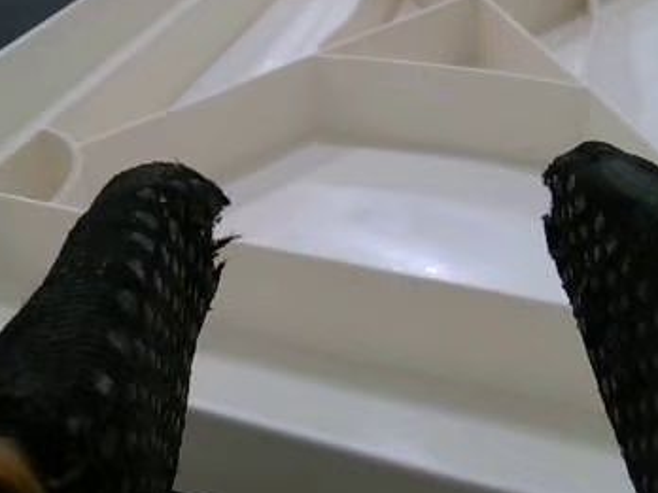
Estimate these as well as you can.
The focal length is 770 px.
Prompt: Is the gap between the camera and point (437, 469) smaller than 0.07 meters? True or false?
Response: False

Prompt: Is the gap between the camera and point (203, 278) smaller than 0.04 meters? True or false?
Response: False

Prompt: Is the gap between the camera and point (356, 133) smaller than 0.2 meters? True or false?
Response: False

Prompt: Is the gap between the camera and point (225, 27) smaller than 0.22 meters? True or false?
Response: False

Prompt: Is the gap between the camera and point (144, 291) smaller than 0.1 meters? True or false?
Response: True

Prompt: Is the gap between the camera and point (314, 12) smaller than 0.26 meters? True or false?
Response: False

